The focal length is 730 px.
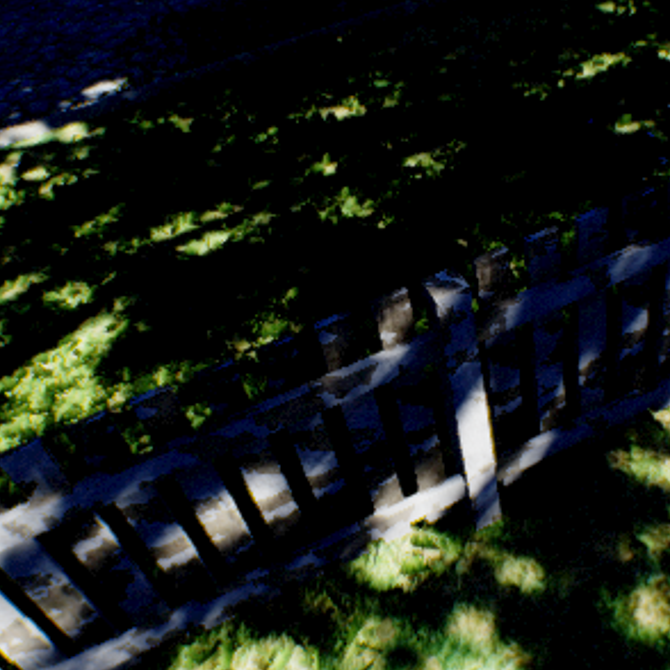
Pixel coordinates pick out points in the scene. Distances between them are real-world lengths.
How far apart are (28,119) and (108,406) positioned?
475 centimetres

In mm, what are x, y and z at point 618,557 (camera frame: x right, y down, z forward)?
(1139, 876, 2858)

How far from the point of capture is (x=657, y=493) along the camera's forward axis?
118 inches

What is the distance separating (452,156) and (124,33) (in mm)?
5733

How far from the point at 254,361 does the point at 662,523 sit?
2.27 m

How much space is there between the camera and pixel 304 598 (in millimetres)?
3073

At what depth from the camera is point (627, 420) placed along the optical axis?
317 centimetres

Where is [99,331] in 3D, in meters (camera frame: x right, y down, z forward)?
(-1.46, -0.04, 4.73)

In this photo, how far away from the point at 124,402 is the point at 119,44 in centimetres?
633

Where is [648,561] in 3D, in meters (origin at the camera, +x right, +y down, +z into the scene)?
(1.24, 0.88, 2.81)

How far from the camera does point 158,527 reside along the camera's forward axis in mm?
2559

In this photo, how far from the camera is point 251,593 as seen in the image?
2891 millimetres

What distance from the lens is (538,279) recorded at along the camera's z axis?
8.07 ft

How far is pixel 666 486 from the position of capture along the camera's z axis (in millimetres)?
3021

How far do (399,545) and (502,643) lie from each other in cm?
59

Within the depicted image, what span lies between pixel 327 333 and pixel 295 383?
21 centimetres

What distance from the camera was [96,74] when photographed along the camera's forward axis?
828 centimetres

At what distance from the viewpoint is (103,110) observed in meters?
7.39
